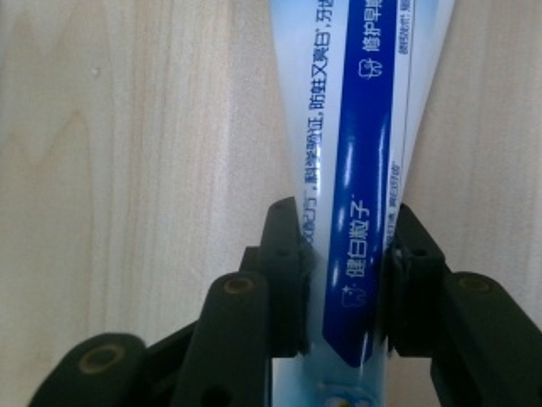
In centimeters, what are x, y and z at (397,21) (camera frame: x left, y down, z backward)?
(-2.6, -3.8, -7.4)

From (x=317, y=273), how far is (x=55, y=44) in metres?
0.12

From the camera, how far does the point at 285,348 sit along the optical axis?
0.08 meters

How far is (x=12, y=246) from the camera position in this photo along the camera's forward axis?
12.9 cm

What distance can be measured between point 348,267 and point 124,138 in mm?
87

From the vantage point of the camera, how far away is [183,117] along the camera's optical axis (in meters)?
0.12

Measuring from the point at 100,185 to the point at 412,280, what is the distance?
0.10 meters

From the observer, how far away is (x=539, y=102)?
0.11 meters

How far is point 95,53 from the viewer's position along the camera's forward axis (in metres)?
0.12

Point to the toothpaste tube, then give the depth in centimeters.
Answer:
[354, 211], 7.8 centimeters

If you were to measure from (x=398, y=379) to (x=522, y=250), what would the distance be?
0.193 ft

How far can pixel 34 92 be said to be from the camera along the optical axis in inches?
5.00

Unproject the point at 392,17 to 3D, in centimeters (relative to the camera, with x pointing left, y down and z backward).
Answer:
(-2.5, -3.9, -7.4)

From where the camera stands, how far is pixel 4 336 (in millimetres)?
130

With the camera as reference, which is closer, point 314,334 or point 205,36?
point 314,334

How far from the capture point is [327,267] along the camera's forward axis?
80 mm

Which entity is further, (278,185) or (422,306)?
(278,185)
